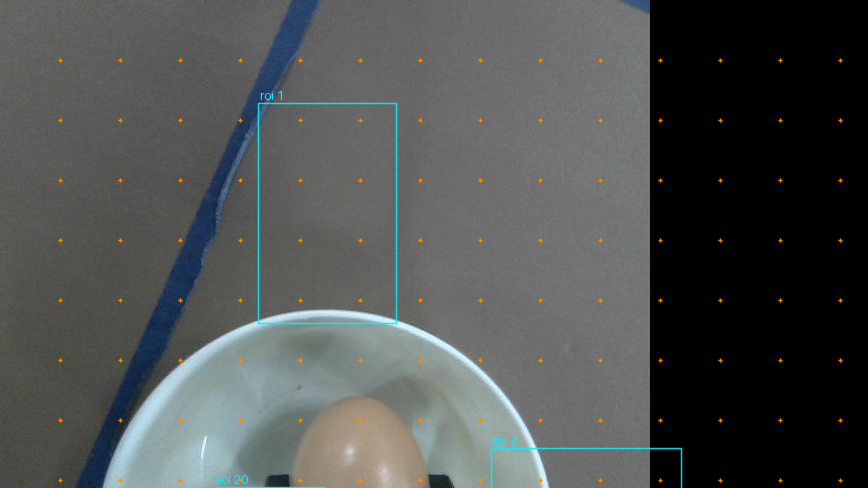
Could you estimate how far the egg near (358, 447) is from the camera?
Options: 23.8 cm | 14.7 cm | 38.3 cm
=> 14.7 cm
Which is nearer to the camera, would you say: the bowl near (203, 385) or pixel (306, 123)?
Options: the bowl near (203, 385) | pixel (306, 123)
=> the bowl near (203, 385)
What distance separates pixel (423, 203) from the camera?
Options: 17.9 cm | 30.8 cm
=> 17.9 cm
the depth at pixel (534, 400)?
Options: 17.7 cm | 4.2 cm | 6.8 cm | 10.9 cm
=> 17.7 cm
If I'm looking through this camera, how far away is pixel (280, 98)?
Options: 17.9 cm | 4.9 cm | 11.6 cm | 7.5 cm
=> 17.9 cm
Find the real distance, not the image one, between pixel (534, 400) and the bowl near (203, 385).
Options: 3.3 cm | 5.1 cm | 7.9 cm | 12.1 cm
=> 12.1 cm
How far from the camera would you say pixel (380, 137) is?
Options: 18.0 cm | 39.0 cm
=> 18.0 cm
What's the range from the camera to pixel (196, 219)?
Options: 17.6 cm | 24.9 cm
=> 17.6 cm
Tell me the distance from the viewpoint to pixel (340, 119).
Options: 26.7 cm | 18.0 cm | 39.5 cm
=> 18.0 cm
